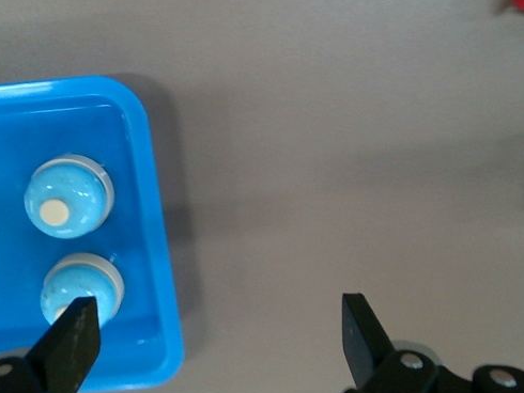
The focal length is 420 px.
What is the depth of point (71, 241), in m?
0.347
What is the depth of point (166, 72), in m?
0.315
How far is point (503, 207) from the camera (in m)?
0.346
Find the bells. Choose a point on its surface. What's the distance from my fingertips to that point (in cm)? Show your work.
Where the fingertips would meet: at (219, 302), depth ≈ 16.4 cm
Bells: at (65, 197), depth ≈ 29.9 cm
Ahead = object depth - fingertip depth = 29.9 - 16.4 = 13.5 cm
Right of the fingertips ≈ -12.1 cm
Down from the fingertips ≈ -2.7 cm
Total distance = √(ahead² + right² + down²) = √(13.5² + (-12.1)² + (-2.7)²) = 18.3 cm
